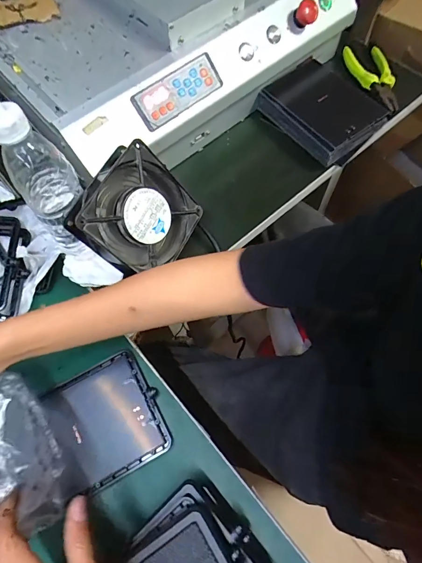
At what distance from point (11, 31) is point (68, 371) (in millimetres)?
435

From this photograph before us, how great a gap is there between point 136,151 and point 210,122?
0.502 feet

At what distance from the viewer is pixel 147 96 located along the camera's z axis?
1.303 feet

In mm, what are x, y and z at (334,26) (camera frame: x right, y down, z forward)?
(168, -348, 476)

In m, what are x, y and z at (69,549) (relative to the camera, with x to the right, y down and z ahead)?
(-0.098, 0.186, 0.241)

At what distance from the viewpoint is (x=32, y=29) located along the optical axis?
17.59 inches

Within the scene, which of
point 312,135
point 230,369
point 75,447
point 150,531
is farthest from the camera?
point 230,369

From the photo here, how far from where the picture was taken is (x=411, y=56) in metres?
0.785

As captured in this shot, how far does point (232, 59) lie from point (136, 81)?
0.130 meters

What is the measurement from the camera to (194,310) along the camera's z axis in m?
0.341

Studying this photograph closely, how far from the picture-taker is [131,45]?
16.74 inches

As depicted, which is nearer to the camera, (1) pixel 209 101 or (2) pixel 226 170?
(1) pixel 209 101

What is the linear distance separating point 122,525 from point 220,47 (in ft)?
1.754

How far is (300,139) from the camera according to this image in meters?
0.486

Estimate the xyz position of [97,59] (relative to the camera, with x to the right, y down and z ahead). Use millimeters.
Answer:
(-136, -266, 417)

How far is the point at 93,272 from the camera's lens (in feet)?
1.393

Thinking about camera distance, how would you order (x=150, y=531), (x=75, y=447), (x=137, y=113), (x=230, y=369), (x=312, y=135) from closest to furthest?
1. (x=150, y=531)
2. (x=75, y=447)
3. (x=137, y=113)
4. (x=312, y=135)
5. (x=230, y=369)

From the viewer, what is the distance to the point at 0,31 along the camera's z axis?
44.4 centimetres

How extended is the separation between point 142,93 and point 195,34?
0.340 feet

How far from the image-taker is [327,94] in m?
0.480

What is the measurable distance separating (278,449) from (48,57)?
56.9cm

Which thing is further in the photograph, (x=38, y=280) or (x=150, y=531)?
(x=38, y=280)
